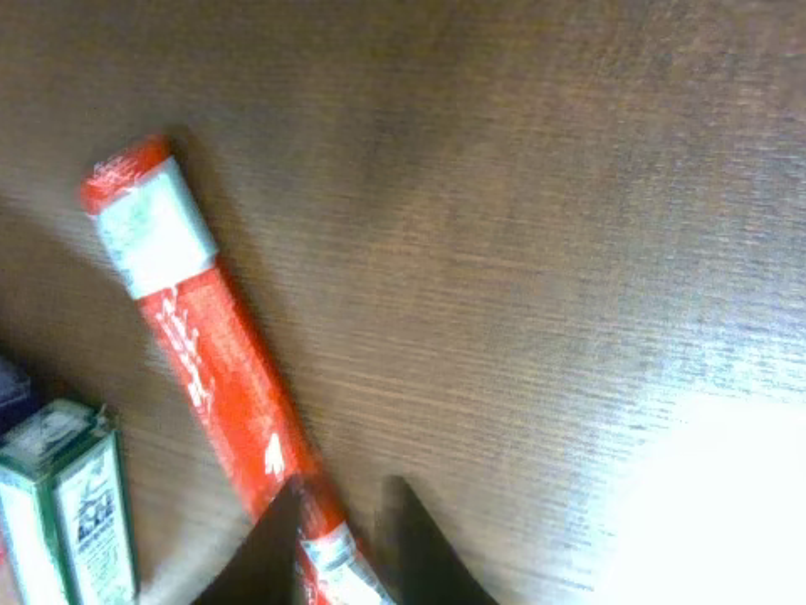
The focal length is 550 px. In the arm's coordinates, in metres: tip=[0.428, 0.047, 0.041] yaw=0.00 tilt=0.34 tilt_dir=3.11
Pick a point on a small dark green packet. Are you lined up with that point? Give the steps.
Small dark green packet: at (56, 478)
Where the gripper would land: (406, 370)
Offset right in the image ≈ -0.100 m
Offset up in the image ≈ -0.046 m
Image right, in the arm's axes = (cos(yaw), sin(yaw)) = (cos(0.00), sin(0.00)) = (1.000, 0.000)
Image up, in the arm's axes = (-sin(yaw), cos(yaw)) = (0.000, 1.000)
Move = offset right × image right + offset up × image up = -0.100 × (1.000, 0.000) + (-0.046) × (0.000, 1.000) = (-0.100, -0.046) m
Goal = tip + move = (0.428, 0.047) + (-0.100, -0.046) = (0.328, 0.001) m
Length of the move = √((-0.100)² + (-0.046)²) = 0.110 m
Lined up (within 0.02 m)? 0.110 ≥ 0.02, so no
